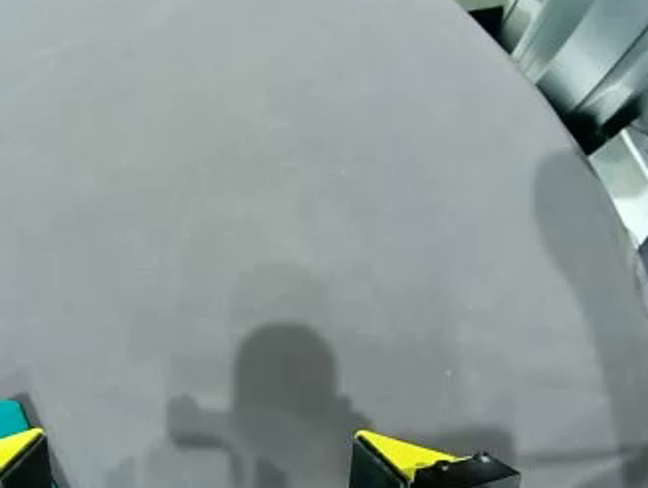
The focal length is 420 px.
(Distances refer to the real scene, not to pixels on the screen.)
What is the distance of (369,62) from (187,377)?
13.39 inches

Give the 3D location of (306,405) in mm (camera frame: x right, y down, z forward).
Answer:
(-9, 113, 281)

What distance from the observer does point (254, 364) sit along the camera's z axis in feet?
0.932

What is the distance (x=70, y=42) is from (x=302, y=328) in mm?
382

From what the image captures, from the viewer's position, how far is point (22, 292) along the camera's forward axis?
266 millimetres

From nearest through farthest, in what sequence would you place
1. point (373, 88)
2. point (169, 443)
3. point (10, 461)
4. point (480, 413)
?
point (10, 461), point (169, 443), point (480, 413), point (373, 88)

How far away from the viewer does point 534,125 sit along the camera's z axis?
41.9cm

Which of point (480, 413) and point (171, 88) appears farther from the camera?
point (171, 88)

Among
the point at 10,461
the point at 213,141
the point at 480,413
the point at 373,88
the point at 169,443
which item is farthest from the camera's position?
the point at 373,88

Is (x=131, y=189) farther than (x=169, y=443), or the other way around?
(x=131, y=189)

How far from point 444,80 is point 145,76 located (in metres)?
0.302

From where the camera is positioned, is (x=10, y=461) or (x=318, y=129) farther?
(x=318, y=129)

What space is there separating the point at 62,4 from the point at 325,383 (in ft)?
1.672

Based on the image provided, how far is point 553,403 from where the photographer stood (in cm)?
31.8

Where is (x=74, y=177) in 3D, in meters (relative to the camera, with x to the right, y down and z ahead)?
(-0.206, -0.061, 0.306)

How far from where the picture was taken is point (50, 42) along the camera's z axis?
0.355 meters

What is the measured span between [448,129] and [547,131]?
0.143m

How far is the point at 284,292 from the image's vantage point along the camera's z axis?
305mm

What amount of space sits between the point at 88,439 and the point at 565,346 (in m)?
0.410

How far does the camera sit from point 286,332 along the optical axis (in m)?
0.296

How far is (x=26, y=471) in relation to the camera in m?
0.072

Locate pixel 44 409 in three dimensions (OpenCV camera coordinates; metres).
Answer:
(-0.201, 0.121, 0.240)

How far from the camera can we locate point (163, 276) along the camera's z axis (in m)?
0.293
